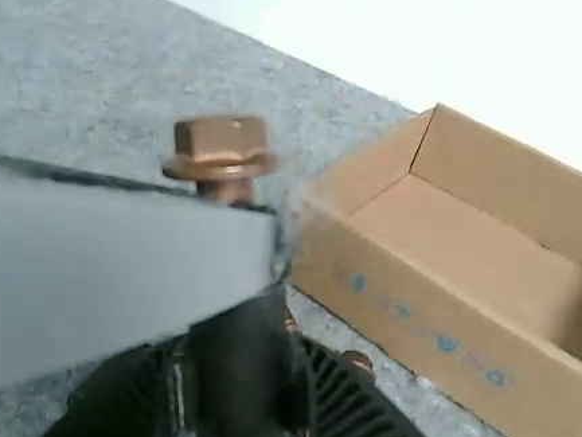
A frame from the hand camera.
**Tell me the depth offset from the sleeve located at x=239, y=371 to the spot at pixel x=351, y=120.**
13.2 inches

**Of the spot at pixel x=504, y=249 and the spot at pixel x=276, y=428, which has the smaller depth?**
the spot at pixel x=276, y=428

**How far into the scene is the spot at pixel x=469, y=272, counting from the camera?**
13.0 inches

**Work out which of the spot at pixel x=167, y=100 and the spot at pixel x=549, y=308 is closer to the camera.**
the spot at pixel x=549, y=308

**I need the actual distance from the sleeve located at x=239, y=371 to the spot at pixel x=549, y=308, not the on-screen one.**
10.1 inches

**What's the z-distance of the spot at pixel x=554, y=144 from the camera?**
17.3 inches

